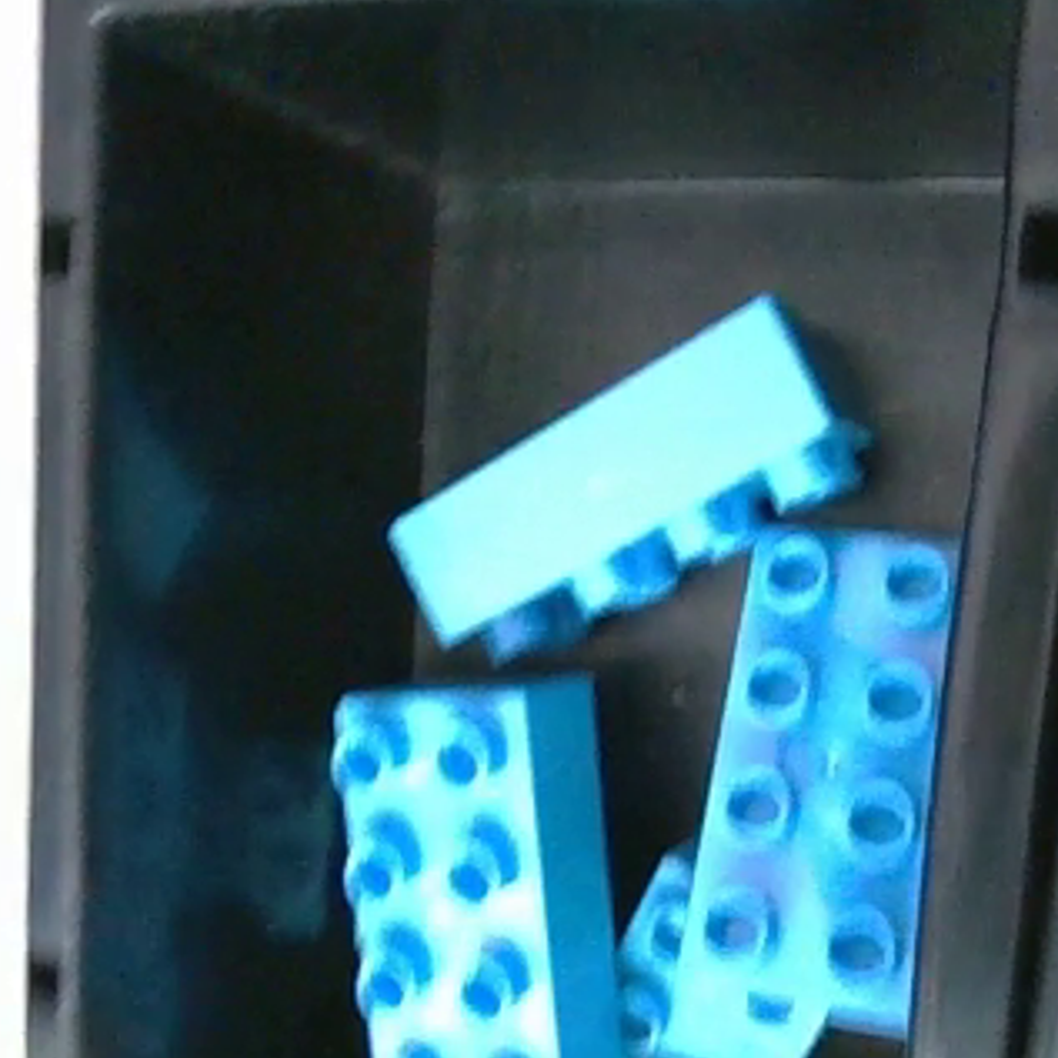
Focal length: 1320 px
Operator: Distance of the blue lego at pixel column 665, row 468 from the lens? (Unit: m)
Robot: 0.172
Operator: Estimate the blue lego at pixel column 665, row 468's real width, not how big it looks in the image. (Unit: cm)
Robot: 2.9
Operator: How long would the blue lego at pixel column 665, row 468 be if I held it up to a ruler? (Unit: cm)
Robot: 6.2
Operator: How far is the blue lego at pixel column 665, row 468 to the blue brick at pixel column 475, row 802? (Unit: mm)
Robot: 51
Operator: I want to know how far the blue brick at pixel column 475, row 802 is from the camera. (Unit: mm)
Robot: 177
